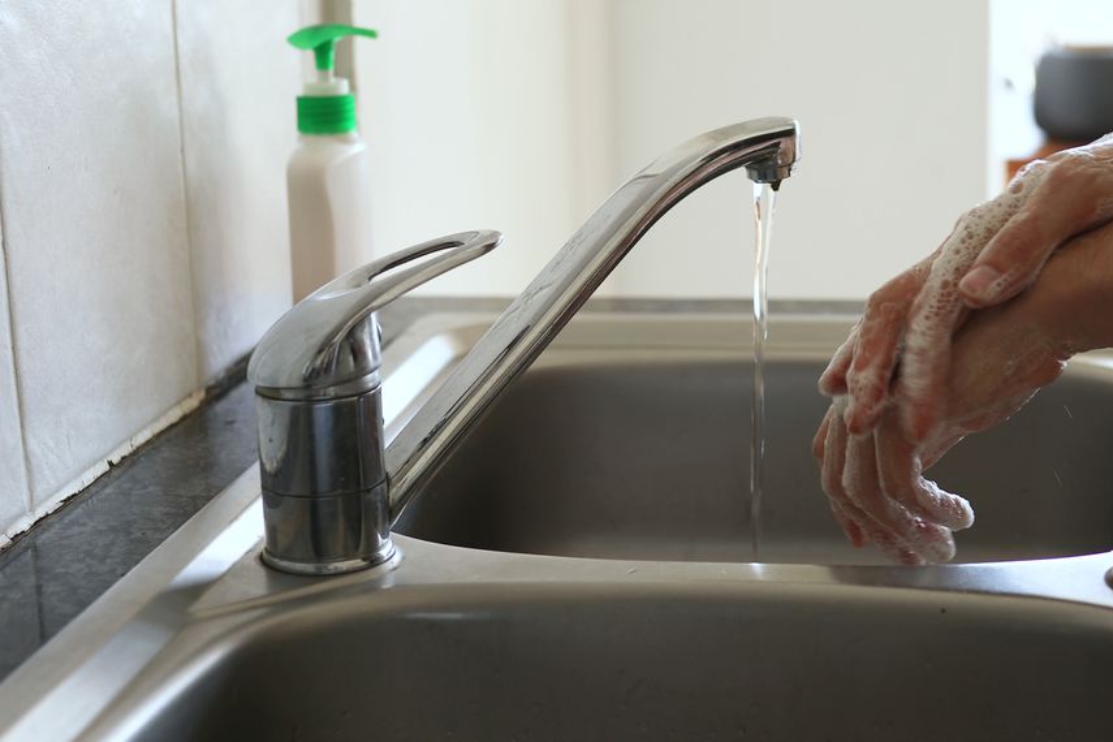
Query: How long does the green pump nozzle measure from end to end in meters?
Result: 0.07
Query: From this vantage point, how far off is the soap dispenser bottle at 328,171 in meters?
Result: 1.49
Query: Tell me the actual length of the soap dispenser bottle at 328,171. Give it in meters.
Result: 0.17
